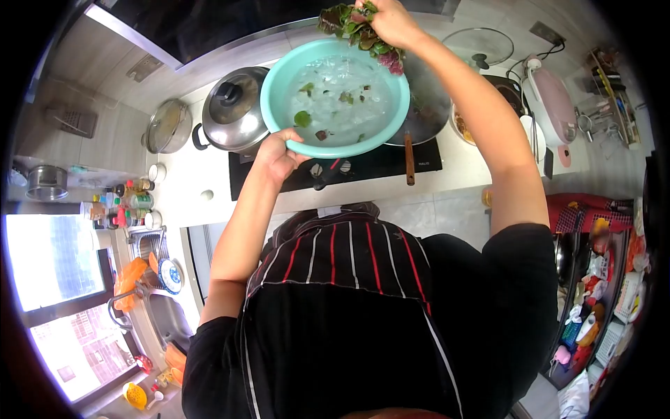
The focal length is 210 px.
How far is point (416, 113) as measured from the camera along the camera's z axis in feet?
1.804

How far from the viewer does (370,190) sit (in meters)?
0.714

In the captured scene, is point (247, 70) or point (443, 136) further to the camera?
point (443, 136)

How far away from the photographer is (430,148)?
0.685 metres

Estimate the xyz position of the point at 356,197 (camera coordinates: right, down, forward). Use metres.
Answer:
(0.079, -0.030, 0.727)

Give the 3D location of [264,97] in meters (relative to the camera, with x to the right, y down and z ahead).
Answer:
(-0.139, -0.216, 0.372)

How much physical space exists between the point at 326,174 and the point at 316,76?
24.3cm

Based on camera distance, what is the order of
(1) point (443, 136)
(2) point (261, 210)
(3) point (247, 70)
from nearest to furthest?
(2) point (261, 210), (3) point (247, 70), (1) point (443, 136)

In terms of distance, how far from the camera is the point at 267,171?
0.333 metres

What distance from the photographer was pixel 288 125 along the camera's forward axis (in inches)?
17.20

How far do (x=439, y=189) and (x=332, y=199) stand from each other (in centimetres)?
38.3

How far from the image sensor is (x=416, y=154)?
69.4cm

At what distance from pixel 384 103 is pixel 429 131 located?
218 mm

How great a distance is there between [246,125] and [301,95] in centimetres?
17.9

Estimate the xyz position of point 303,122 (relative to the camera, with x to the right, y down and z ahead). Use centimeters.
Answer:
(-6.6, -18.1, 43.6)

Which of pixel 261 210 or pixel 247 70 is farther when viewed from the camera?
pixel 247 70

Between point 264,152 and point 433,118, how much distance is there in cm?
46.6

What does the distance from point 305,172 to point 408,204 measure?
2.900 ft

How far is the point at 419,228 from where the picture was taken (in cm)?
146.2

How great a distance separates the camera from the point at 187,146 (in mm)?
769

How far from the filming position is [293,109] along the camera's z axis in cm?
45.0

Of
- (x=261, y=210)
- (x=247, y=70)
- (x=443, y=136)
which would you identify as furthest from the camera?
(x=443, y=136)
